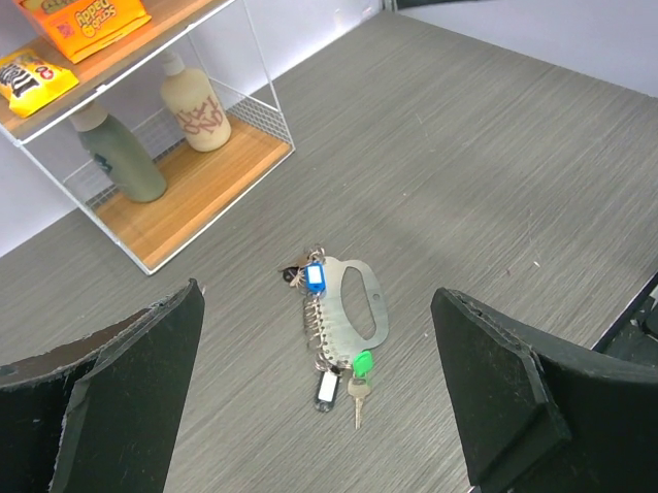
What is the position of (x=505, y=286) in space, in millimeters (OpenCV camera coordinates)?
(202, 45, 460)

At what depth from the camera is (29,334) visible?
0.55 m

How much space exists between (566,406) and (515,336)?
0.03 metres

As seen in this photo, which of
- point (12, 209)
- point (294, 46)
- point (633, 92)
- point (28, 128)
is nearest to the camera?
point (28, 128)

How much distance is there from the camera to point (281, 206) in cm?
59.9

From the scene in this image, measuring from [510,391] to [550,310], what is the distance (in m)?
0.40

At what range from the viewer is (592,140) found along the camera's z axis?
1.841 ft

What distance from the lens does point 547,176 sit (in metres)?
0.54

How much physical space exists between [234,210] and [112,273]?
19.8 cm

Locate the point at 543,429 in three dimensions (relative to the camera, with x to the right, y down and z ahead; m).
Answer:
(0.041, 0.035, 0.077)

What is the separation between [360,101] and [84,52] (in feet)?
1.39

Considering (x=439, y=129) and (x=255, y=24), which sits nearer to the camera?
(x=439, y=129)

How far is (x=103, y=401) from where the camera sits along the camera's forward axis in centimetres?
8.1

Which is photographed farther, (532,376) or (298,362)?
(298,362)

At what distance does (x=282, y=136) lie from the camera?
0.67m

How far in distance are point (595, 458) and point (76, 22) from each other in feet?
1.82

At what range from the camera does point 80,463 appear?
0.241 ft

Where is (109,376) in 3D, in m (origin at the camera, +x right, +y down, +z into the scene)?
(-0.046, 0.027, 0.084)

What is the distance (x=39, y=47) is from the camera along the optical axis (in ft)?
1.57

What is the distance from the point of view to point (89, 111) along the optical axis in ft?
1.74

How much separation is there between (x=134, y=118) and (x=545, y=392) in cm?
72.3

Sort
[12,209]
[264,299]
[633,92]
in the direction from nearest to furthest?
[264,299] → [633,92] → [12,209]

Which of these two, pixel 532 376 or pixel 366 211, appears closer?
pixel 532 376
